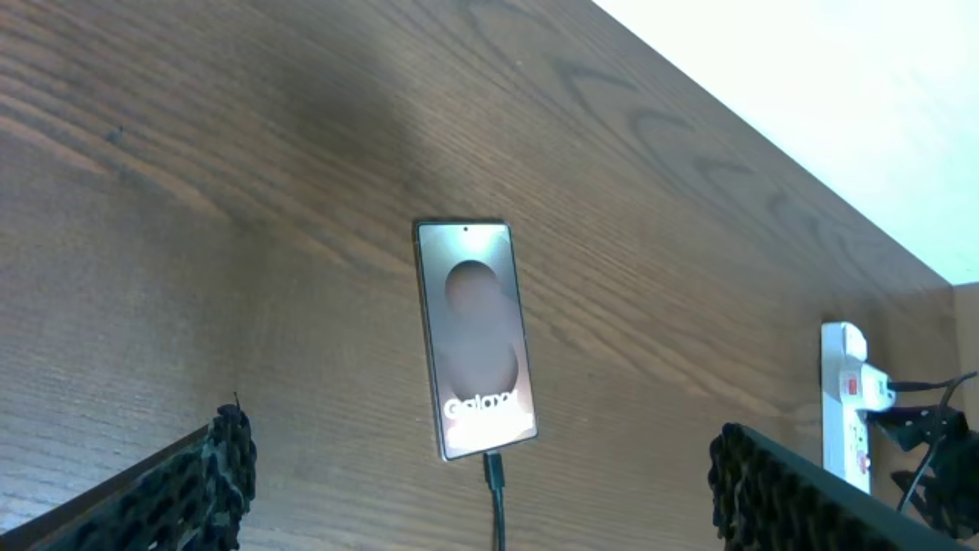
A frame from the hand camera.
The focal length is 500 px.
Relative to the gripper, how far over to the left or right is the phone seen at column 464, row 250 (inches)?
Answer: 0.8in left.
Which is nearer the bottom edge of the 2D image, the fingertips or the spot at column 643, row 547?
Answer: The spot at column 643, row 547.
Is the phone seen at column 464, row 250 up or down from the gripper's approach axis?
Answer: Down.
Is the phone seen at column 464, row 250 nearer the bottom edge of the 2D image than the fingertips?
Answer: No.
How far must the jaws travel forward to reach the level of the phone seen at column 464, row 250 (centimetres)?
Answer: 26.1cm.
